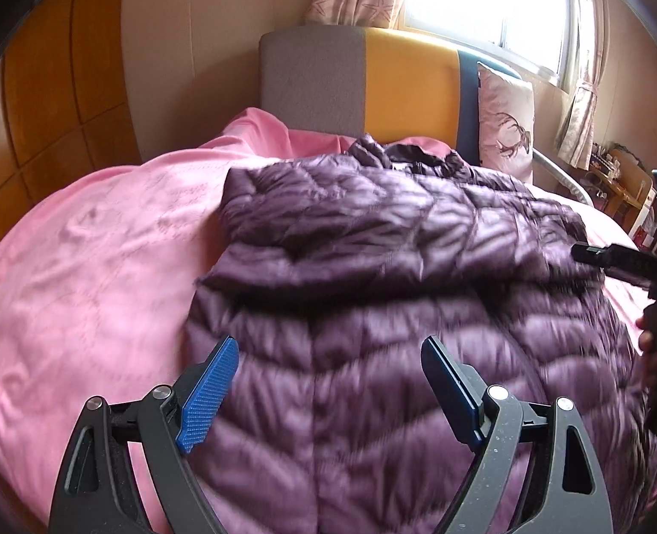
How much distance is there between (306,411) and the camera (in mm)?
122

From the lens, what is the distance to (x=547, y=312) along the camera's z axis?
156 millimetres

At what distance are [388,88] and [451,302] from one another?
92.3 cm

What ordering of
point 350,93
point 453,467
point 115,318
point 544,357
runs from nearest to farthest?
point 453,467 < point 544,357 < point 115,318 < point 350,93

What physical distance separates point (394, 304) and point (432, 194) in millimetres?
126

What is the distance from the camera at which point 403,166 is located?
0.32 metres

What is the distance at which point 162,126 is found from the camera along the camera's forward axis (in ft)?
3.38

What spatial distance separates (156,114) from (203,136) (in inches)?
12.78

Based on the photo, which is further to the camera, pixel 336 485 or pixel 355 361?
pixel 355 361

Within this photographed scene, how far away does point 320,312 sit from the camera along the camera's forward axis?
0.551ft

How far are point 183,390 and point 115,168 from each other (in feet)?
1.97

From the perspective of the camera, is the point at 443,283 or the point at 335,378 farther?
the point at 443,283

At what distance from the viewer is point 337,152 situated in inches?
33.03

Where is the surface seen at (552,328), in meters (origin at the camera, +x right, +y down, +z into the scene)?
(0.169, 0.045, 0.141)

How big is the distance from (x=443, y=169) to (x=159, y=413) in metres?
0.39

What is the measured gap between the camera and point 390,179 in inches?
9.50

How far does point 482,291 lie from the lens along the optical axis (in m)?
0.18

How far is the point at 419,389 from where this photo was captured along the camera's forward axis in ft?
0.39

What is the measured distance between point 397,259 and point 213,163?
1.216 ft

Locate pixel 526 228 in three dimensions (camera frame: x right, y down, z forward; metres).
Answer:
(0.193, -0.038, 0.202)

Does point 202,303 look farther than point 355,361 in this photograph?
Yes

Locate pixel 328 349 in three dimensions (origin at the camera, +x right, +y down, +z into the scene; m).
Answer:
(0.000, 0.048, 0.147)

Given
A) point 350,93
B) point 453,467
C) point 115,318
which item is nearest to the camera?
point 453,467
